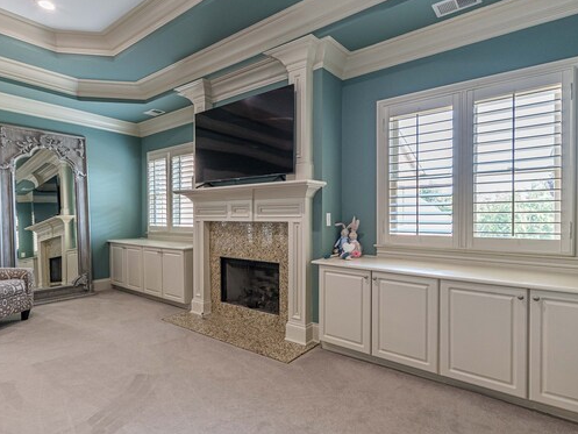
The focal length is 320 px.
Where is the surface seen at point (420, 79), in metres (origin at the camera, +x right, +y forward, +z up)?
(1.25, 3.03, 1.30)

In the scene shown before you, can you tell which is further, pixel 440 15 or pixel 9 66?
pixel 9 66

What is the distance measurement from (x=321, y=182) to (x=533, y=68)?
6.20ft

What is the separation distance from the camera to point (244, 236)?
12.3 ft

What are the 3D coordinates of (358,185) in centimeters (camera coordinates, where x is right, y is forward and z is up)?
(74, 338, 33)

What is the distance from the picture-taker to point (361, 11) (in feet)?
8.87

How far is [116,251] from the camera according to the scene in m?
5.33

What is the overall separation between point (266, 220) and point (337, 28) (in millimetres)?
1946

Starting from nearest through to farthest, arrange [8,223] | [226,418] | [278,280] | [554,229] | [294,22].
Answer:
[226,418] < [554,229] < [294,22] < [278,280] < [8,223]

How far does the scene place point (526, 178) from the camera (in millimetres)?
2500

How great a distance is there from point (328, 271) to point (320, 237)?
37 cm

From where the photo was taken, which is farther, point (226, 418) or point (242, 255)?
point (242, 255)

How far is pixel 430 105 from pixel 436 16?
711 mm

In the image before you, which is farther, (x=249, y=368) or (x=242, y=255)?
(x=242, y=255)

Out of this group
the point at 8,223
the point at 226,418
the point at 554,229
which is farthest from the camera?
the point at 8,223

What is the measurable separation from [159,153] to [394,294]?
4.64 meters

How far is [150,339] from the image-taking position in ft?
10.8

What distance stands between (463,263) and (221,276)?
8.88 feet

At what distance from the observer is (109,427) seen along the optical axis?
1.91 m

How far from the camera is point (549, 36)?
8.08 ft

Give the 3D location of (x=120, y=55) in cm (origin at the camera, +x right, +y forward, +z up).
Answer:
(-197, 369, 189)

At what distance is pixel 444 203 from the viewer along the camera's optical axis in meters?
2.88

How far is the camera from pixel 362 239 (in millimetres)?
3364
